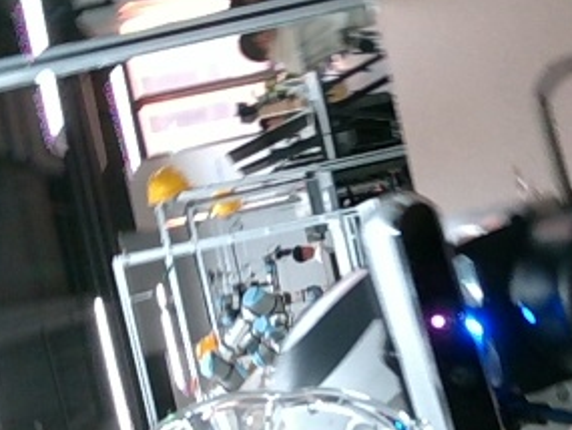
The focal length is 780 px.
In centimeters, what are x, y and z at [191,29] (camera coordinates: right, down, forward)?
(-16.7, -33.2, 142.3)

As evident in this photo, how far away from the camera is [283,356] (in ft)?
1.157

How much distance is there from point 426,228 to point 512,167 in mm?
541

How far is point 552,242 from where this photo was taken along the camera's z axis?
287 millimetres

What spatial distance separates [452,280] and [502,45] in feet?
1.680

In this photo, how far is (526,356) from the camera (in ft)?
0.986

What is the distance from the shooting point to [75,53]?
4.593 ft

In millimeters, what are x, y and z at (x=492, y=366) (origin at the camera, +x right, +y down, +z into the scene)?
(82, 60, 300)

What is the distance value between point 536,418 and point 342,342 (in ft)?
0.287

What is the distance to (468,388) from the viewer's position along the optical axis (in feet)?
0.897

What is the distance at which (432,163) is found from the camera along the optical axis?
121.8cm

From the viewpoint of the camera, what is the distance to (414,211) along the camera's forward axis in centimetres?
27.6

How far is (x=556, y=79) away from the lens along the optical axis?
0.614 metres

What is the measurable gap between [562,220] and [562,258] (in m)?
0.019

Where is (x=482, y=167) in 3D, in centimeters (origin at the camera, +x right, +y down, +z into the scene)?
(23.3, -5.5, 90.5)

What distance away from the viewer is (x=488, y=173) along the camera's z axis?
881 millimetres
